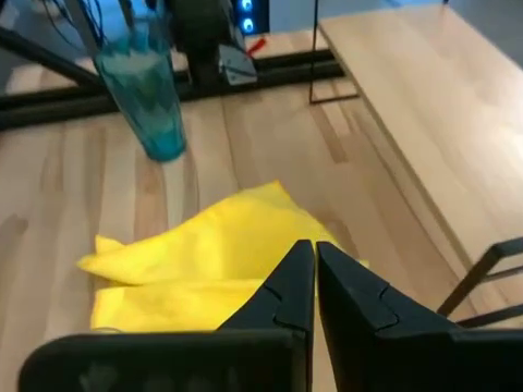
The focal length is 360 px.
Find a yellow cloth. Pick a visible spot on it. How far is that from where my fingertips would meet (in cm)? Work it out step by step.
Where the fingertips would meet: pixel (323, 255), depth ≈ 10.9 cm
Yellow cloth: pixel (186, 273), depth ≈ 39.8 cm
Ahead = object depth - fingertip depth = 39.8 - 10.9 = 28.9 cm
Right of the fingertips ≈ -12.5 cm
Down from the fingertips ≈ 7.0 cm
Straight-line distance = sqrt(ahead^2 + right^2 + down^2) = sqrt(28.9^2 + (-12.5)^2 + 7.0^2) = 32.3 cm
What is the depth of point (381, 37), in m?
0.459
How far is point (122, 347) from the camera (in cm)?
3.5
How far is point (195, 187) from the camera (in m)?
0.492
